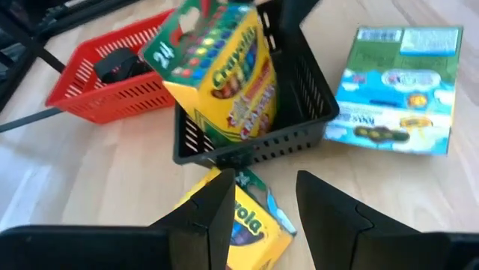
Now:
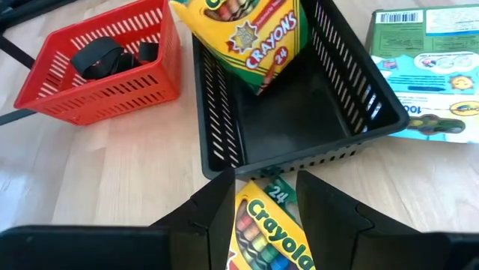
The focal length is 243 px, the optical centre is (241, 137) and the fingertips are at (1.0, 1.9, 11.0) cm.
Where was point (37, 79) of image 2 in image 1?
[65, 82]
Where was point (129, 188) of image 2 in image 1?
[131, 181]
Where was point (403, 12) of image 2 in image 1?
[383, 30]
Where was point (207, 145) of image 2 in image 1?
[179, 136]
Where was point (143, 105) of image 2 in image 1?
[150, 107]
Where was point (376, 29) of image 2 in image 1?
[355, 44]
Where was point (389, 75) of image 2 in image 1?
[355, 88]
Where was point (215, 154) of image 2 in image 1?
[188, 145]
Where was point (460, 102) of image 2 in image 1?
[411, 117]
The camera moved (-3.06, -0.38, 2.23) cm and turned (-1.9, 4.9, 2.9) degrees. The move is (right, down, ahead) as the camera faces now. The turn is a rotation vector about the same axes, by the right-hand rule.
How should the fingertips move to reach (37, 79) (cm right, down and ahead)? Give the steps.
Match in image 1: (65, 82)
Lens distortion: small, but there's too little parallax to triangulate reliably
Depth ~ 24.0 cm
Right of the camera ~ -20.5 cm
Down from the camera ~ -5.9 cm
From the fingertips = (right, down, depth) - fingertips = (-20.5, -5.9, 24.0) - (1.0, 1.9, 11.0) = (-21.5, -7.8, 13.0) cm
Is that point where the fingertips would close? no
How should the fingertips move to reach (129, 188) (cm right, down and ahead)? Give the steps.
Match in image 1: (131, 181)
Lens distortion: small
Without the rotation = (131, 181) rotated by (1.9, -4.9, -2.9) degrees = (108, 181)
Shift in x = 108 - 129 = -21 px
Pixels from centre = 108 - 241 = -133 px
Depth = (focal length * move right - pixels from centre * move ahead) / shift = (243 * (-3.06) - (-133) * 2.23) / (-21) = (-743.58 - (-296.59)) / (-21) = -446.99 / (-21) = 21.3 cm
Right of the camera = (x - centre x) * depth / focal length = (129 - 241) * 21.3 / 243 = -9.8 cm
Down from the camera = (y - centre y) * depth / focal length = (188 - 137) * 21.3 / 243 = 4.5 cm
From the fingertips = (right, down, depth) - fingertips = (-9.8, 4.5, 21.3) - (1.0, 1.9, 11.0) = (-10.8, 2.6, 10.3) cm
Is that point where the fingertips would close? no
